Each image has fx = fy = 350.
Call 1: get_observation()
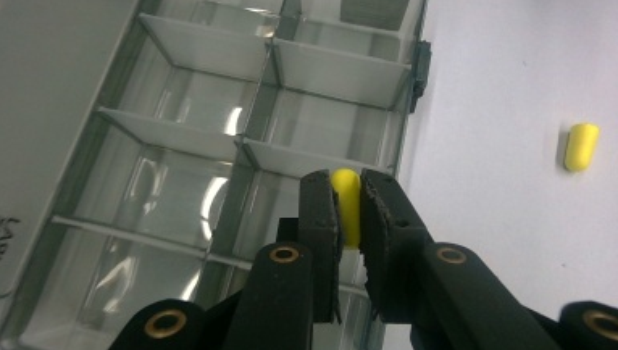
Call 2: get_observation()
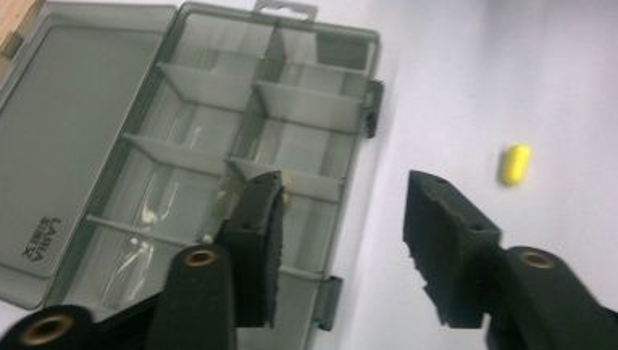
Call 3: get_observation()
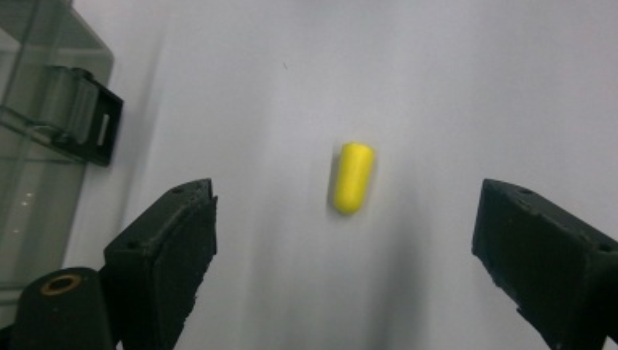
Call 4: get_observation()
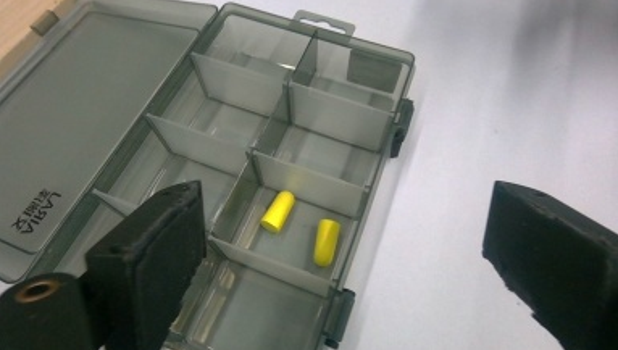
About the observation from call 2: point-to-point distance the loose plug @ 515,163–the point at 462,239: 17.0 centimeters.
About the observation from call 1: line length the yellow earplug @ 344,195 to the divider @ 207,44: 12.1 centimeters.
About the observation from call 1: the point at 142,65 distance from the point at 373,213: 17.3 centimeters.
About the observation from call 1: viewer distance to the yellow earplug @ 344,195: 9.3 centimeters.
